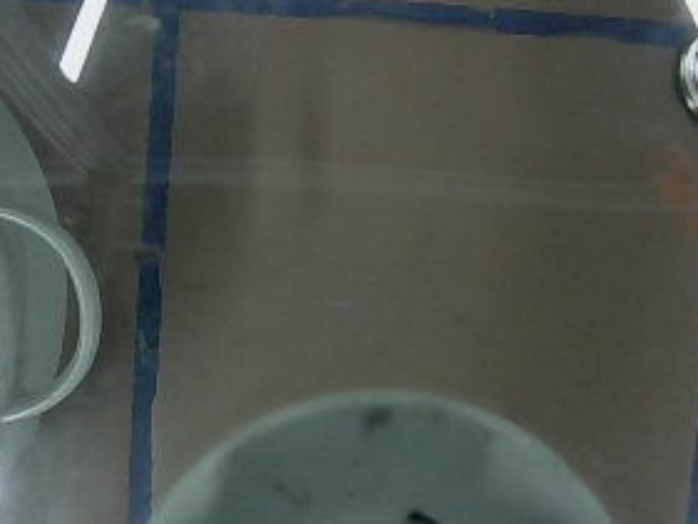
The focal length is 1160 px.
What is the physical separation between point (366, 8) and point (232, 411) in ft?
0.58

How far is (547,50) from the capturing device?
463 mm

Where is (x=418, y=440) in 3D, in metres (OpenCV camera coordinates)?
(0.009, 0.024, 0.155)

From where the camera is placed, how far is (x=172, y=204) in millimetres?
476

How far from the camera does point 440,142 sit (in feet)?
1.55

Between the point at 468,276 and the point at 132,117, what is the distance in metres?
0.15

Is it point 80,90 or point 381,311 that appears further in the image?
point 381,311

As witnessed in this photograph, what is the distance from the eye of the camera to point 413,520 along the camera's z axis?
0.15m

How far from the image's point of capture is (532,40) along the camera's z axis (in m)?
0.46

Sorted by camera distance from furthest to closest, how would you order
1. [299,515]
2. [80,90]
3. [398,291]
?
[398,291] → [80,90] → [299,515]

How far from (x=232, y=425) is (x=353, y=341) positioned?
6.4cm

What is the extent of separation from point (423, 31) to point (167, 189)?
123 mm

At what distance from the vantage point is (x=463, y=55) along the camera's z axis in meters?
0.46

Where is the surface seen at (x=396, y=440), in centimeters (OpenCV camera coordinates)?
(0.6, 2.4, 15.5)

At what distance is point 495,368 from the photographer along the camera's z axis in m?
0.49

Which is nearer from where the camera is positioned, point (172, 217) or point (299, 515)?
point (299, 515)

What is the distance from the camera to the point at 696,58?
0.46 meters

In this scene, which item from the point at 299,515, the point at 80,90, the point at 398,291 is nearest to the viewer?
the point at 299,515

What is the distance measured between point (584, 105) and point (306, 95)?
0.11 m

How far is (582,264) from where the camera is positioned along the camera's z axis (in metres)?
0.48

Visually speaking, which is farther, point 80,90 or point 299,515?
point 80,90

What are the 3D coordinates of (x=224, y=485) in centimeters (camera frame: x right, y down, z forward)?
(-1.7, 3.0, 15.5)

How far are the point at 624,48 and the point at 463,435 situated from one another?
1.107 feet
